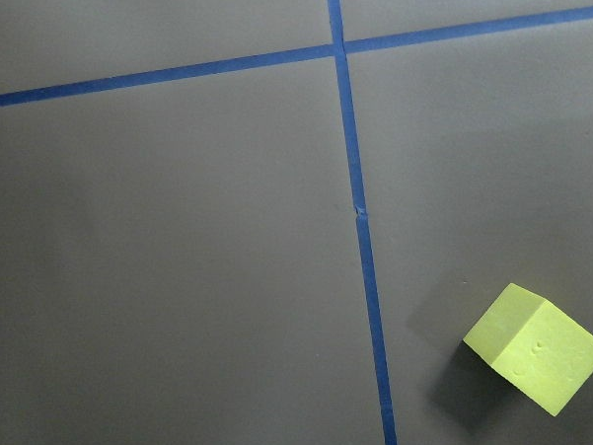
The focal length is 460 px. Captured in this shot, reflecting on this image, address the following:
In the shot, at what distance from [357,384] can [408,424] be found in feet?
0.182

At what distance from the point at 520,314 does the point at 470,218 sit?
85mm

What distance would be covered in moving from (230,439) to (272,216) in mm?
195

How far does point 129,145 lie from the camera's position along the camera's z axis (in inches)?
15.16

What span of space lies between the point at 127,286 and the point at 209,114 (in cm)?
16.1

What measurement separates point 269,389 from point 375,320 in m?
0.107

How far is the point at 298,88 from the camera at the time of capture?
378 millimetres

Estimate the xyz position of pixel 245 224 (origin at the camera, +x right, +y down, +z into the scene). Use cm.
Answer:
(-4.3, 0.2, 38.5)

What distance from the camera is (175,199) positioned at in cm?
38.6

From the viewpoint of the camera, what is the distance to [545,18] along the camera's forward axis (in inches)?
14.53

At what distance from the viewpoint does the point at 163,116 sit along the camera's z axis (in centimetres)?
38.3

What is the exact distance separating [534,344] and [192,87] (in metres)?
0.326

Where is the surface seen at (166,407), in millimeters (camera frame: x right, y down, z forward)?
(-112, 158, 394)

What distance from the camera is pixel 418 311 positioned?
15.07 inches

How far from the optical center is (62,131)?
15.22 inches

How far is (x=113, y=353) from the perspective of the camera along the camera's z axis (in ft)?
1.291

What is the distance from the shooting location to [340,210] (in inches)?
15.02

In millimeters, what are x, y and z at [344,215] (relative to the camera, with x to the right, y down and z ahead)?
(40, -6, 382)
